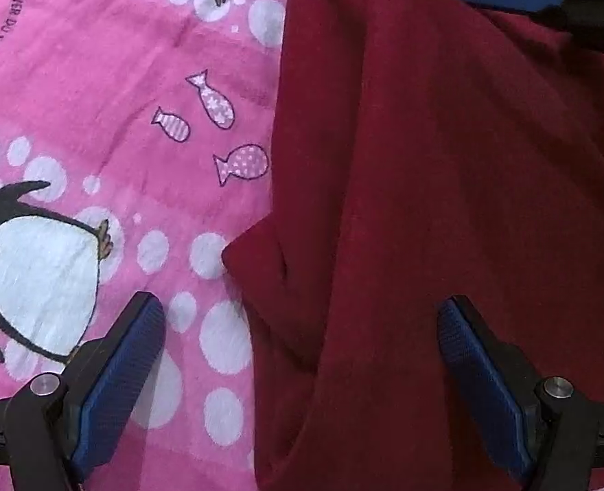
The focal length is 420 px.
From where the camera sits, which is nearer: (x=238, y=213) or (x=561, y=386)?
(x=561, y=386)

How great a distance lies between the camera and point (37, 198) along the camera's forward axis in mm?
106

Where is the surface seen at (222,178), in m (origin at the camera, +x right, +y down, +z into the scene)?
(-0.026, -0.021, 0.135)

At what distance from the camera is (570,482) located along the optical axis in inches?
2.03

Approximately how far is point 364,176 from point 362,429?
6.6 centimetres

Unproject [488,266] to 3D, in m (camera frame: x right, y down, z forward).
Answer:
(0.059, 0.008, 0.126)

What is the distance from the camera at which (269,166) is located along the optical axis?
0.142 metres

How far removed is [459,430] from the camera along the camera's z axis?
4.32 inches

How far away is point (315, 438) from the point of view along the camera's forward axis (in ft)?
0.320

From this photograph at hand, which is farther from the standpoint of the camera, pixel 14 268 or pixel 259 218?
pixel 259 218

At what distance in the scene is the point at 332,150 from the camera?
0.402ft

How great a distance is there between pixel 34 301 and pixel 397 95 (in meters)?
0.120

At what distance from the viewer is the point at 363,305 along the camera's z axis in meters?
0.105

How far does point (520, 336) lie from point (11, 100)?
18.2cm

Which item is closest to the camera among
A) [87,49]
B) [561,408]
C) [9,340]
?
[561,408]

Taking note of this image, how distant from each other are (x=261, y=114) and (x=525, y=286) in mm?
110

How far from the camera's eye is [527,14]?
0.456 feet
